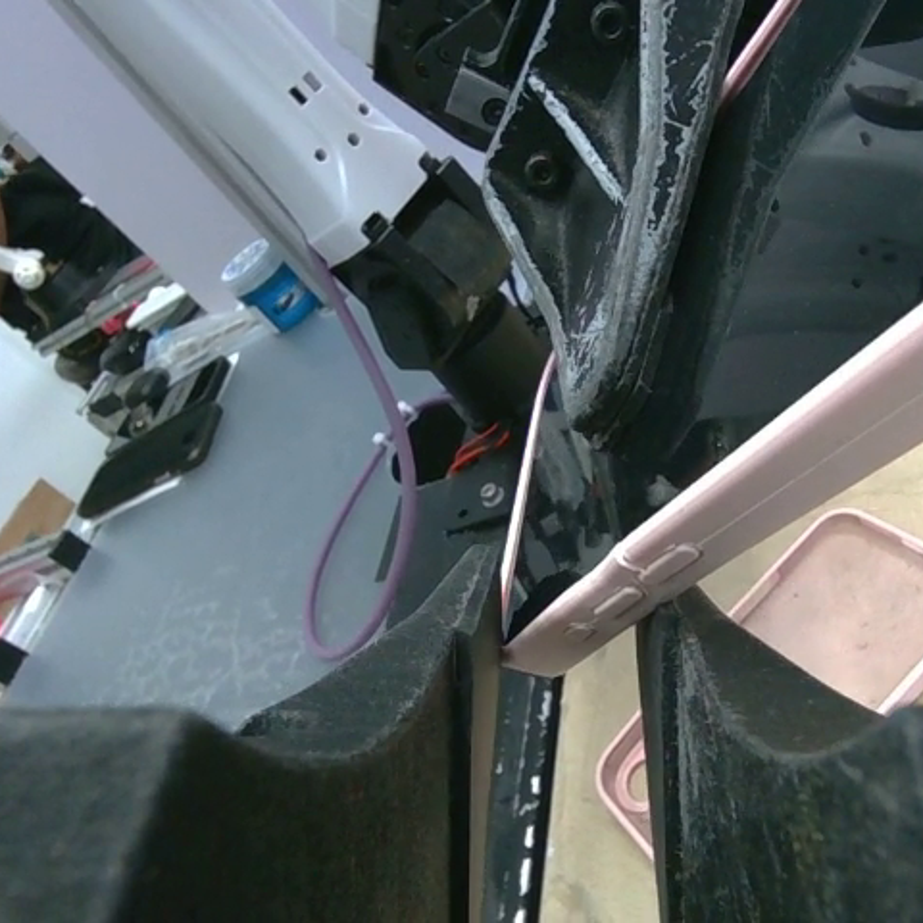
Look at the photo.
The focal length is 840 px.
(1) How far to the left or right of where the gripper is pointing is the pink case located at (860, 575)?
Options: left 11 cm | right 11 cm
Solution: right 11 cm
(2) Estimate how far from the lens the pink case located at (860, 575) is.
Options: 21 cm | 32 cm | 50 cm
Solution: 32 cm
